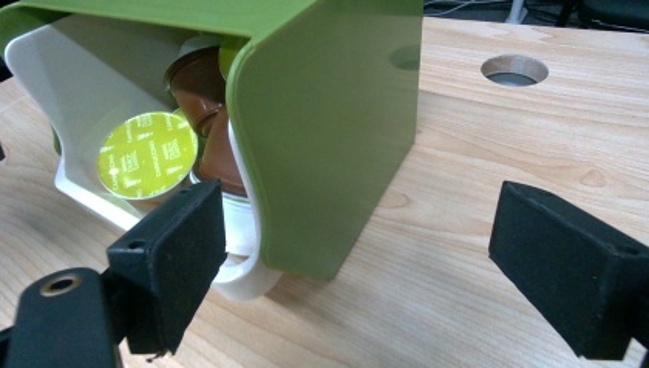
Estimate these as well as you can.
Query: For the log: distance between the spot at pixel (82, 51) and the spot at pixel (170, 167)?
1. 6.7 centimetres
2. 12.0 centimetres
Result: 1
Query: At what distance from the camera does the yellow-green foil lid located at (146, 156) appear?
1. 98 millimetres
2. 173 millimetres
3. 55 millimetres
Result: 2
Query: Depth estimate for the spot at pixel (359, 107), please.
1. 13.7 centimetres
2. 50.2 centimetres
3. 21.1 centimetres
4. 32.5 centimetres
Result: 1
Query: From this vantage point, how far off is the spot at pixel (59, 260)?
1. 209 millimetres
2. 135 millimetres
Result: 1
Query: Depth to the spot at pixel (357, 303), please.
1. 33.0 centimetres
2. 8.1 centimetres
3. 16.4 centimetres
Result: 3
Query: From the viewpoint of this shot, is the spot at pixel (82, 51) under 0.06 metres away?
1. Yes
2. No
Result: 2
